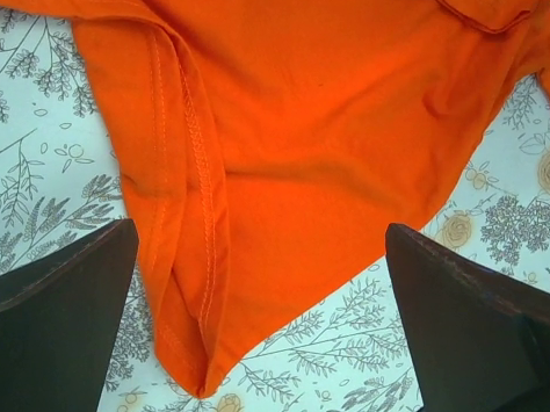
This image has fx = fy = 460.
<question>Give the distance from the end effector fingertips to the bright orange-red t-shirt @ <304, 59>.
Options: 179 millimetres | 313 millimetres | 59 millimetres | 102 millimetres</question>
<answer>179 millimetres</answer>
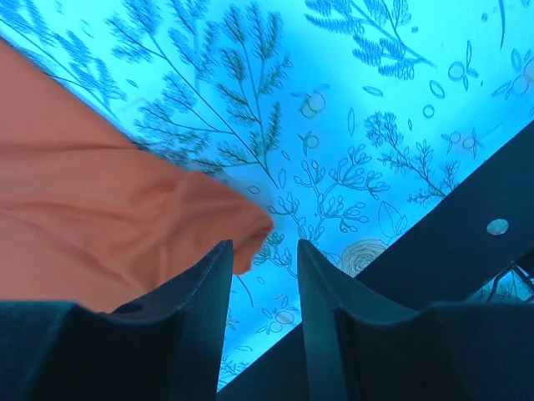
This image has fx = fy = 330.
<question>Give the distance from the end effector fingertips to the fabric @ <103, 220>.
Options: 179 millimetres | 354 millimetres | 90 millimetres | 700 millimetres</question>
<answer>90 millimetres</answer>
